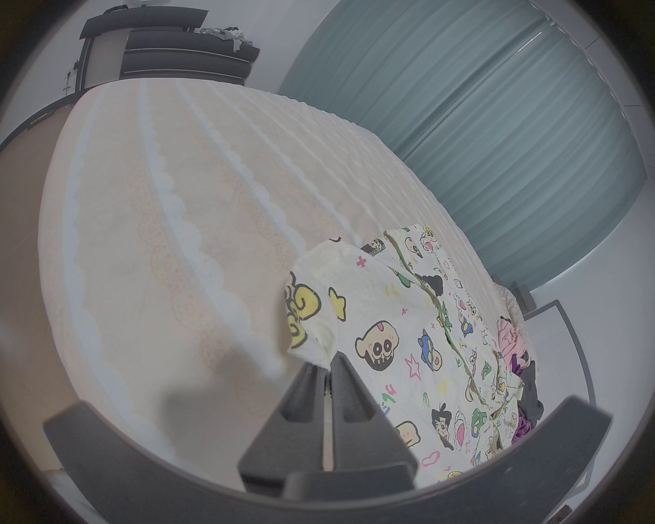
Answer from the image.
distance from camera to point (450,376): 166 mm.
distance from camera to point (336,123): 563 mm.
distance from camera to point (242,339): 86 mm.
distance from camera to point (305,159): 241 mm.
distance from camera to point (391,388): 111 mm.
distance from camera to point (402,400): 111 mm.
